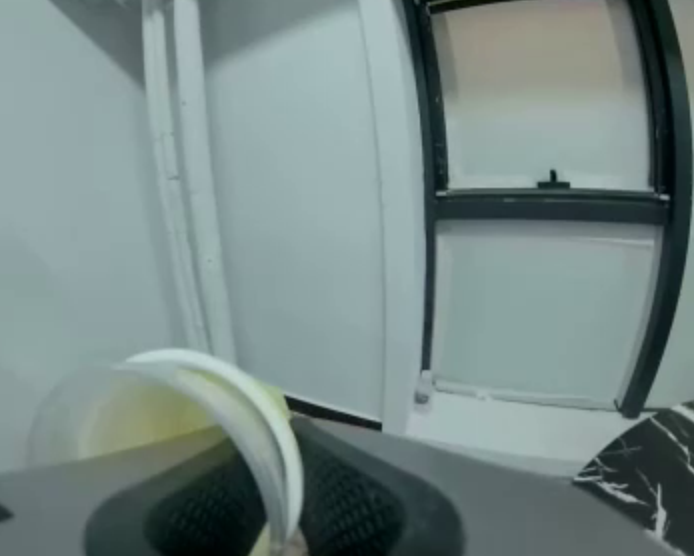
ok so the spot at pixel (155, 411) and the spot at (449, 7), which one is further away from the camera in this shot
the spot at (449, 7)
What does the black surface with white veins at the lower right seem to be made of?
Marble or a marble-look material
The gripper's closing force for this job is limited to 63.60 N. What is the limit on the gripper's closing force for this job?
The closing force is limited to 63.60 N.
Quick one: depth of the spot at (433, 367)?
134.9 centimeters
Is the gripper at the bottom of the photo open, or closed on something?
The gripper appears to be closed on a pale, curved-rimmed object.
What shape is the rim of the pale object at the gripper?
The rim is curved, like part of a circle.
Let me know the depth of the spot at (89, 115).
84.0 centimeters
